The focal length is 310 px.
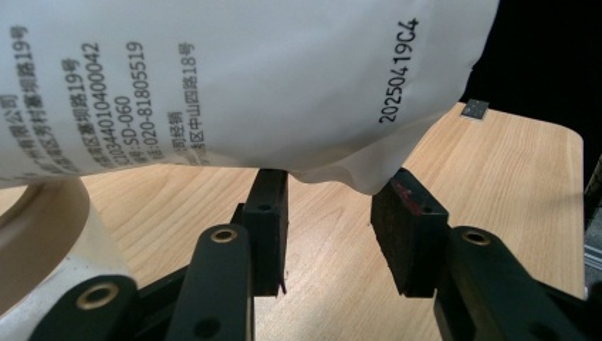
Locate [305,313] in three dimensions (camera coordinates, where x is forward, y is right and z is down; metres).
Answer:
(0.151, 0.002, 0.070)

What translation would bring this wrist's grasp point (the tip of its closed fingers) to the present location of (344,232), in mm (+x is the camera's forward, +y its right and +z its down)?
(81, 18, 31)

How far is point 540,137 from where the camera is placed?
0.946 feet

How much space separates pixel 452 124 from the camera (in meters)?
0.309

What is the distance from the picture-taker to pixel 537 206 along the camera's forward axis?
0.213m

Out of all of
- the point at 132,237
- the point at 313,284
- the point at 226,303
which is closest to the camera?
the point at 226,303

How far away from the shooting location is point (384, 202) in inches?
3.51

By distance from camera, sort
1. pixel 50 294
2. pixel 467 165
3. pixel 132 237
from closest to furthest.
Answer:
pixel 50 294, pixel 132 237, pixel 467 165

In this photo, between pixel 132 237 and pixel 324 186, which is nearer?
pixel 132 237

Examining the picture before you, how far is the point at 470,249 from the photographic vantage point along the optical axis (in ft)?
0.213

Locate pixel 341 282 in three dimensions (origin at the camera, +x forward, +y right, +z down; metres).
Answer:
(0.166, 0.022, 0.060)

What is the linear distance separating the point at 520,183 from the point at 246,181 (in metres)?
0.209

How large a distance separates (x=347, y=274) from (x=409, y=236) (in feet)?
0.343

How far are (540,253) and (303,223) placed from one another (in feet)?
0.466

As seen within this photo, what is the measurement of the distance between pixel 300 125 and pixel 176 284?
0.043 m

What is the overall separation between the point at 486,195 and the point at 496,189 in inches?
0.48

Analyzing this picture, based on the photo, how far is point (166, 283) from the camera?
0.216ft

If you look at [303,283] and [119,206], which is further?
[119,206]

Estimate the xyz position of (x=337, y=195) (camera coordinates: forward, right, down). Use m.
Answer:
(0.223, 0.026, 0.018)

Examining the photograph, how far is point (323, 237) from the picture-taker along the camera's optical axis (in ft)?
0.627

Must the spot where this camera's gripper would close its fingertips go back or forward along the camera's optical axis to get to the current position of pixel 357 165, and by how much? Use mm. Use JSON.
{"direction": "back", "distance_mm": 36}

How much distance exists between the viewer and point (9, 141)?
2.23 inches

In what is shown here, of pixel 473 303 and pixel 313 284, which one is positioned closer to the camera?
pixel 473 303

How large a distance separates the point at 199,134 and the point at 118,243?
16.3cm

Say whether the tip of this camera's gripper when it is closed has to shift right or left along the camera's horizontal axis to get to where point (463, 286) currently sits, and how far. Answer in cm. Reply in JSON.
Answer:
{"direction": "right", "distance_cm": 2.2}

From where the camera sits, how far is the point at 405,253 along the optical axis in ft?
0.250

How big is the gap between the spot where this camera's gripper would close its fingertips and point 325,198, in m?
0.108
